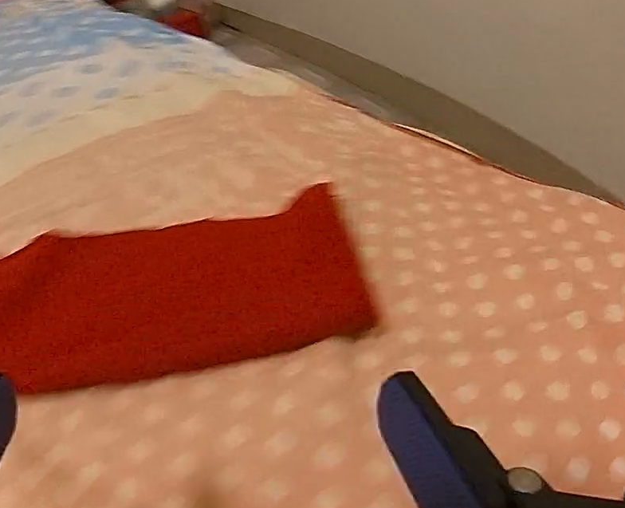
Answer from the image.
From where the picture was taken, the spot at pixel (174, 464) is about 7 in away.
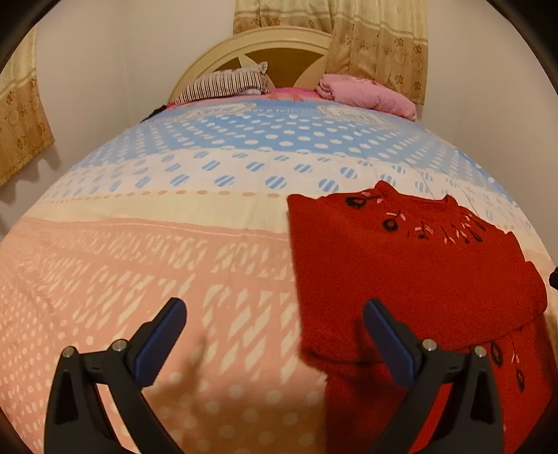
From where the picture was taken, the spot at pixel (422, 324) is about 5 in away.
